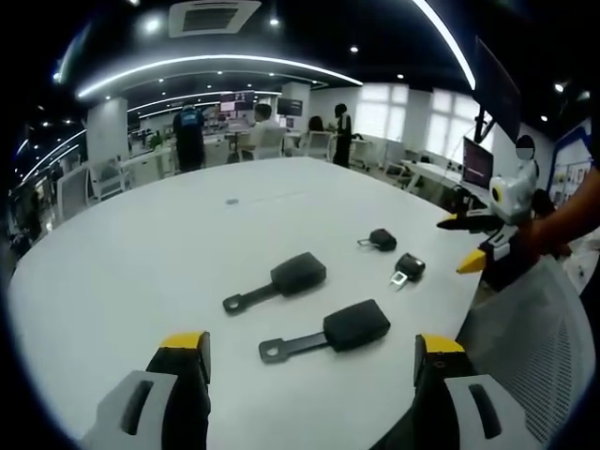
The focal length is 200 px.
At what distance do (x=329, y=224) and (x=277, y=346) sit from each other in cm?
32.4

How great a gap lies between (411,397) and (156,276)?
0.42 metres

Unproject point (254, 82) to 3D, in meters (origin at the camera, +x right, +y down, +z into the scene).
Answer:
(-1.623, -4.732, 4.345)

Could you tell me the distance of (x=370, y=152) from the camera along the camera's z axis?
439.7 cm

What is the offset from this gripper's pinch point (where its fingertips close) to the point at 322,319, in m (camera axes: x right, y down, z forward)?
(0.015, 0.045, 0.135)

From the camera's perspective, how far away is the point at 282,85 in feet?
15.86

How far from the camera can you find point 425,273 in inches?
13.64

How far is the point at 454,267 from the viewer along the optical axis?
1.210 feet

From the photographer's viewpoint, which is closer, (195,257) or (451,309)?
(451,309)

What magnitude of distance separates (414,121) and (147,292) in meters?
5.26

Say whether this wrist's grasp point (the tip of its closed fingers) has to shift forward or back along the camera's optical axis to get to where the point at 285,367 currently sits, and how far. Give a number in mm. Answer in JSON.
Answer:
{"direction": "forward", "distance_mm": 73}

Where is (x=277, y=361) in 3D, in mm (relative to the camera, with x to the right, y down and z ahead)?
(-35, 136, 194)

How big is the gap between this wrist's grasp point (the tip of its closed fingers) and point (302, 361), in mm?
113

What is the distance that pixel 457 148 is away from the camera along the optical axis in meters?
3.07

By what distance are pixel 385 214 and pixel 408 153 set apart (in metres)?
4.51

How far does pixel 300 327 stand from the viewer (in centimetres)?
23.8

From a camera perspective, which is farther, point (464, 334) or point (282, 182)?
point (282, 182)

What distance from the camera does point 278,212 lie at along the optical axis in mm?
506

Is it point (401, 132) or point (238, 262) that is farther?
point (401, 132)

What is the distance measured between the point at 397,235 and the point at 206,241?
0.44 metres

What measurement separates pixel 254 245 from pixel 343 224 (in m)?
0.22

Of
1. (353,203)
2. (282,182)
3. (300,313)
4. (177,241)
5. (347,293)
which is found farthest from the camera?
(282,182)

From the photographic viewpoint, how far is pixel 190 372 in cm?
6.0

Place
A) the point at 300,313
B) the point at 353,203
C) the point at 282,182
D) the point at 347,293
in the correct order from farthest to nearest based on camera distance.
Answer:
the point at 282,182 > the point at 353,203 > the point at 347,293 > the point at 300,313

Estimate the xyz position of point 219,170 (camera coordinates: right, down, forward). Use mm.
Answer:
(-442, -352, 870)

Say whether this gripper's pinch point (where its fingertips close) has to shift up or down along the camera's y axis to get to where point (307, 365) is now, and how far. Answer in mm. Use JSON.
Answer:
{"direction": "down", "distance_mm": 81}

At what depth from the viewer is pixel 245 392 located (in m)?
0.16
